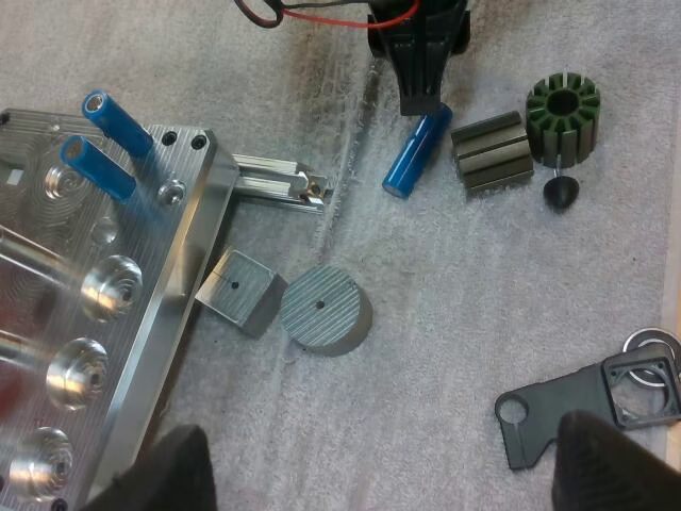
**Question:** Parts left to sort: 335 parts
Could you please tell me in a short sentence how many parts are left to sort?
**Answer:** There are 335 parts left to sort.

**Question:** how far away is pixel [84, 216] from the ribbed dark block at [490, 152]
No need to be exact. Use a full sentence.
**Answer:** Pixel [84, 216] lies at a distance from the ribbed dark block at [490, 152] of about 25 cm.

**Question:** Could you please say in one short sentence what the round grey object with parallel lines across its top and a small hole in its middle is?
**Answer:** It is a short metal cylinder.

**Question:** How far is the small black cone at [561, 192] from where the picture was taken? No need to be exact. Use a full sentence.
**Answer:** Relative to the camera, the small black cone at [561, 192] sits at a depth of 38 cm.

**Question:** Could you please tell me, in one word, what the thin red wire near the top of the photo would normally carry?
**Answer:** Electricity

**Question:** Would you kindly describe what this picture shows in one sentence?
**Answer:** A grey work surface holds a machined metal plate, blue cylinders, ribbed green parts, metal blocks and a flat black bracket, with a black gripper reaching in from the top.

